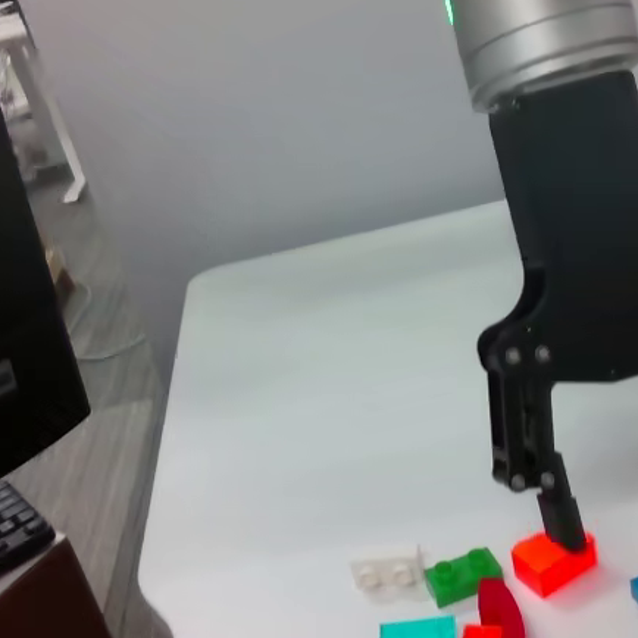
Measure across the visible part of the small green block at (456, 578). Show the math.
True size ≈ 3.2 cm
Edges: (429, 589), (497, 563)
Size in pixels = √((497 − 429)² + (589 − 563)²) = 73 px
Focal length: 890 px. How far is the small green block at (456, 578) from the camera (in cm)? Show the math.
Distance = focal length × true size / size in pixels = 890 × 3.2 / 73 = 39.0 cm
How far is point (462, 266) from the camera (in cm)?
67.3
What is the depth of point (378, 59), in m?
0.73
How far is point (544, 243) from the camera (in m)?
0.30
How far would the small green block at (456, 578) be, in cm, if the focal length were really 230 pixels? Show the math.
Distance = focal length × true size / size in pixels = 230 × 3.2 / 73 = 10.1 cm
